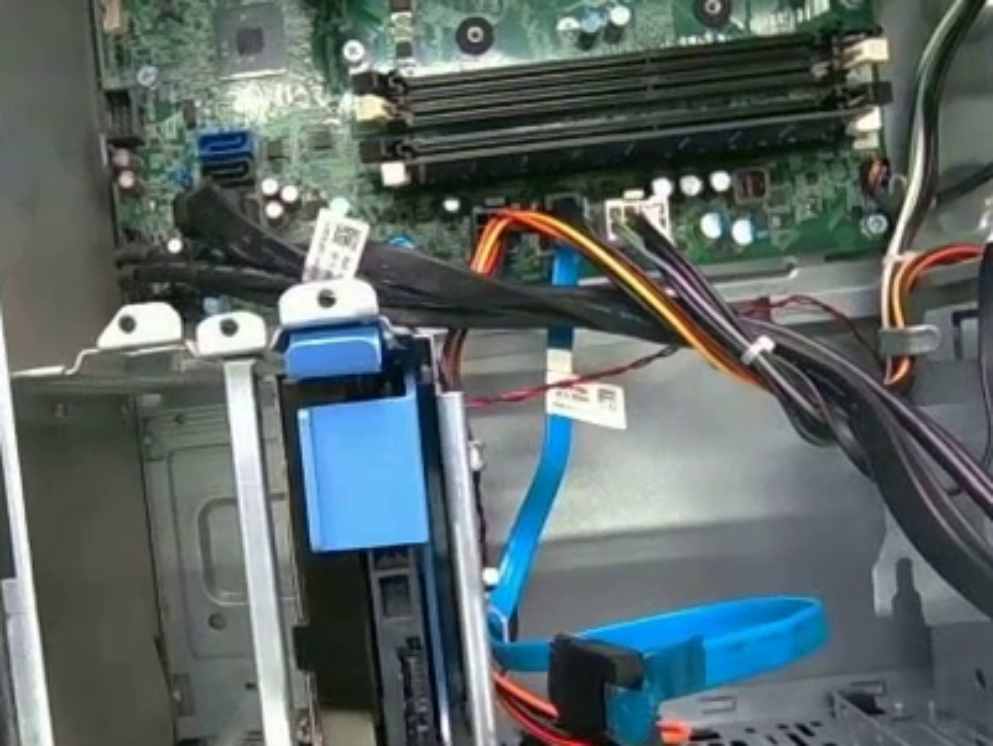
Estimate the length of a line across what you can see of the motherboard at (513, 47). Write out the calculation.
Physical size ≈ 24.1 cm
Opposite edges: (100, 47), (882, 47)
Size in pixels = 882 - 100 = 782 px
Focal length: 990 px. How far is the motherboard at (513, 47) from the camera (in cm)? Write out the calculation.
Depth = focal length × physical size / size in pixels = 990 × 24.1 / 782 = 30.5 cm
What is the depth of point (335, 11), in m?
0.31
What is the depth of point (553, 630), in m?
0.34
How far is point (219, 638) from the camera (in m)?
0.34
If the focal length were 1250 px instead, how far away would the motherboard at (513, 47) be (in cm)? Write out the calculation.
Depth = focal length × physical size / size in pixels = 1250 × 24.1 / 782 = 38.5 cm
